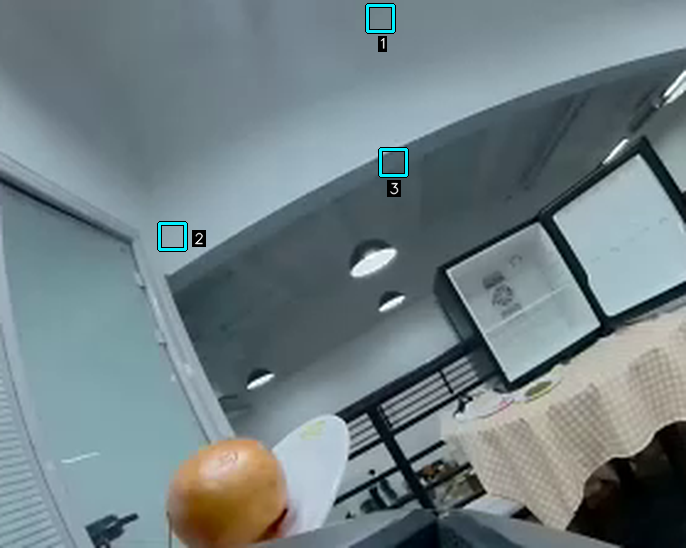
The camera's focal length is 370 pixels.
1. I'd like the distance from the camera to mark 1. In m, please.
The camera is 2.57 meters from mark 1.
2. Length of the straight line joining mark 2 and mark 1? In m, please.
Close to 2.10 meters.
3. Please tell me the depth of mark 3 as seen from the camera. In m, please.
Close to 2.38 meters.
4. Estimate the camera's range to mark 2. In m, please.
I'd estimate 2.37 meters.
